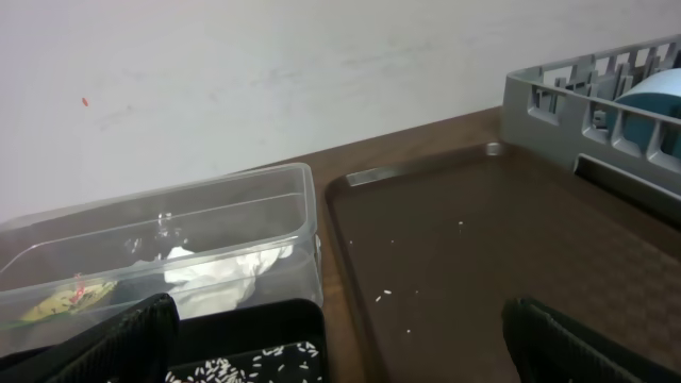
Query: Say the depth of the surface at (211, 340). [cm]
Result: Along the camera's viewing axis, the surface at (211, 340) is 27.7 centimetres out.
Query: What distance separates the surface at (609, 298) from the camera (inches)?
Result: The estimated depth of the surface at (609, 298) from the camera is 10.8 inches.
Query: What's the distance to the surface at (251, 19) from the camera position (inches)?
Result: The surface at (251, 19) sits 20.2 inches from the camera.
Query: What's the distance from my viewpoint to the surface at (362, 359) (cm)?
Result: The estimated depth of the surface at (362, 359) from the camera is 26.2 centimetres.
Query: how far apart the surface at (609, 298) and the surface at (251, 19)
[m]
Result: The estimated distance from the surface at (251, 19) to the surface at (609, 298) is 0.545 metres.
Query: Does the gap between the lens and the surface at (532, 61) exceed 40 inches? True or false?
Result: False.
